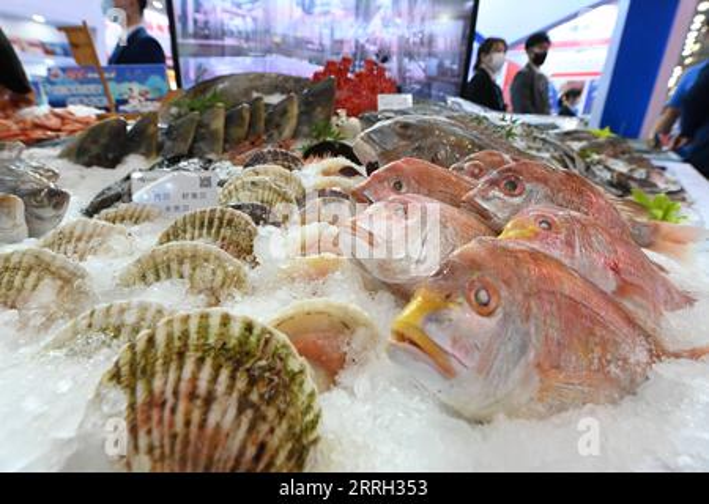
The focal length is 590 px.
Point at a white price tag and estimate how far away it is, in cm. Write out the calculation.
Position in the image: (180, 192)
Endpoints: (133, 197), (216, 188)
Span in the image = √((216 - 133)² + (197 - 188)²) = 83 px
Real span ≈ 9.9 cm
Depth = focal length · real span / span in the image = 590 · 9.9 / 83 = 70.4 cm
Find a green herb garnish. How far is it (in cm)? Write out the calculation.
Position in the image: (659, 207)
Endpoints: (631, 192), (686, 219)
Span in the image = √((686 - 631)² + (219 - 192)²) = 61 px
Real span ≈ 8.6 cm
Depth = focal length · real span / span in the image = 590 · 8.6 / 61 = 83.2 cm
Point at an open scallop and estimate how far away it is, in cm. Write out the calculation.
Position in the image: (328, 336)
Endpoints: (276, 317), (371, 350)
Span in the image = √((371 - 276)² + (350 - 317)²) = 101 px
Real span ≈ 7.0 cm
Depth = focal length · real span / span in the image = 590 · 7.0 / 101 = 40.9 cm
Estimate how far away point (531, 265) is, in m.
0.370
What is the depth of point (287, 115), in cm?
115.8
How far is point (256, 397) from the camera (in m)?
0.341
